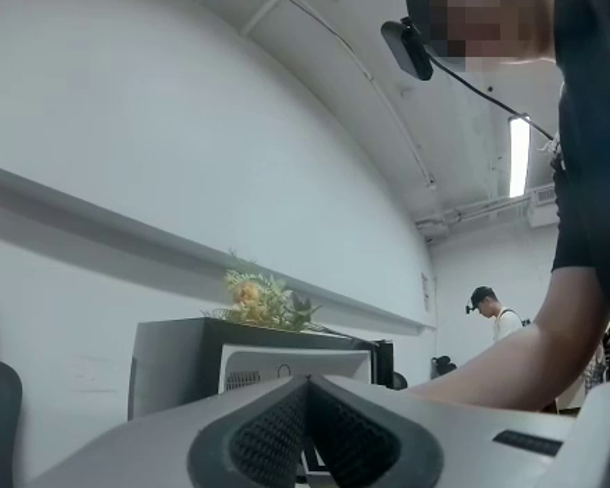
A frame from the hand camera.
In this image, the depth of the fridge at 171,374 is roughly 18.0 cm.
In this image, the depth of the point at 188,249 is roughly 70.4 cm.
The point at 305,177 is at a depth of 123.5 cm.
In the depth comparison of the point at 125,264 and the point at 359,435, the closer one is the point at 359,435.
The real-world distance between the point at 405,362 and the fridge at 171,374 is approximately 231.4 cm.
